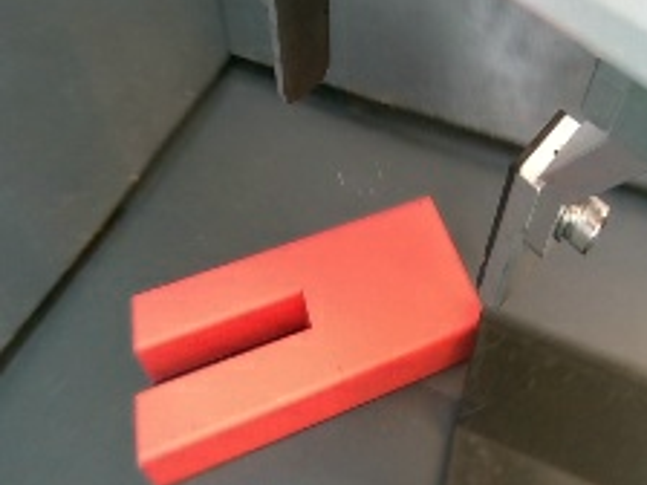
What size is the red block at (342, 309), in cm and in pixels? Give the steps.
Physical span ~ 14.9 cm
Edge pixels: (137, 397), (458, 260)
Span in the image = sqrt((458 - 137)**2 + (397 - 260)**2) = 349 px
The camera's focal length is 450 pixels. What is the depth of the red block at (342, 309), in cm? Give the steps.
Depth = focal length * physical span / span in the image = 450 * 14.9 / 349 = 19.2 cm
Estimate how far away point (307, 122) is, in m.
0.306
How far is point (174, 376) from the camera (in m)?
0.212
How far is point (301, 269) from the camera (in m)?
0.215
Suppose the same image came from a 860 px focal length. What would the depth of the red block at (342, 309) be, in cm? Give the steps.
Depth = focal length * physical span / span in the image = 860 * 14.9 / 349 = 36.7 cm
